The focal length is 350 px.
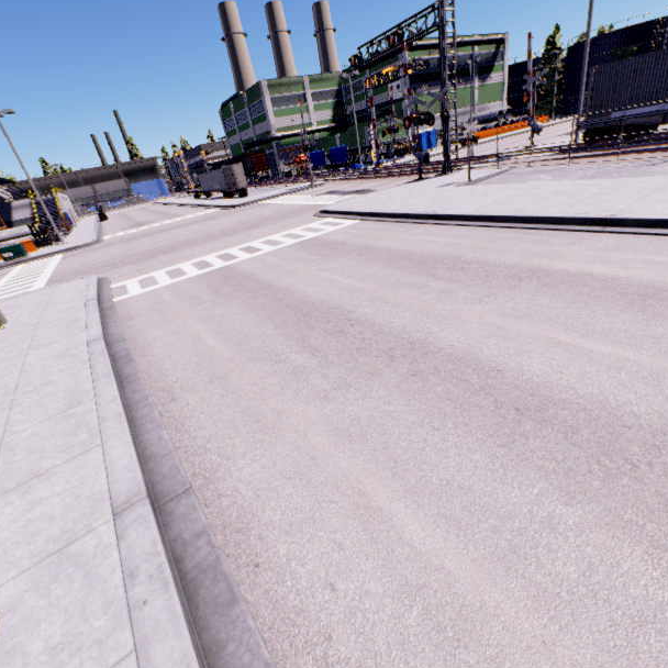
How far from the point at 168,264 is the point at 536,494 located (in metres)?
16.0

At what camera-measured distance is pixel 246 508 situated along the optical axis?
367cm

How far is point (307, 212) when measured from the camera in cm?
2148

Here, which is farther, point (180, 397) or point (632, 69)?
point (632, 69)

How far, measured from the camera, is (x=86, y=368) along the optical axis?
6773 mm

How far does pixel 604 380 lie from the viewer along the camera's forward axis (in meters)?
4.35

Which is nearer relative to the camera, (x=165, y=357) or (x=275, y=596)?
(x=275, y=596)

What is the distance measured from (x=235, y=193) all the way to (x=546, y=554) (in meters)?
47.4

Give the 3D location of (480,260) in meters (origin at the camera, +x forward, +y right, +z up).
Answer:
(8.71, 3.62, 1.81)

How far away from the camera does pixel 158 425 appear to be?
507 cm

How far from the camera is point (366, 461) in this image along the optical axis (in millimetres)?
3918

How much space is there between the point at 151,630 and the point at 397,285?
721 cm

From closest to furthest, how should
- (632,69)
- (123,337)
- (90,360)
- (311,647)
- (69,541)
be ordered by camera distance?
(311,647) < (69,541) < (90,360) < (123,337) < (632,69)

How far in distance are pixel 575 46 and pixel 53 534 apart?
101 meters

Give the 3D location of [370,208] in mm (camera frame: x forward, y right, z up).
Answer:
(16973, 1771, 6115)

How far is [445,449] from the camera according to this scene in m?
3.87

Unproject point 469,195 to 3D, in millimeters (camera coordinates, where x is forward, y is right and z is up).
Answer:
(15169, 5849, 6018)

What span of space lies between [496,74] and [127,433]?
81263mm

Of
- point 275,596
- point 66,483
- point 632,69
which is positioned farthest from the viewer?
point 632,69

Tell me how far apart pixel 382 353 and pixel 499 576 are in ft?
11.4

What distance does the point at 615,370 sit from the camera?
4.47 metres

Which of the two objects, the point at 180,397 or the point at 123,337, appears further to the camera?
the point at 123,337

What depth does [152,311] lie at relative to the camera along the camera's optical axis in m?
9.98
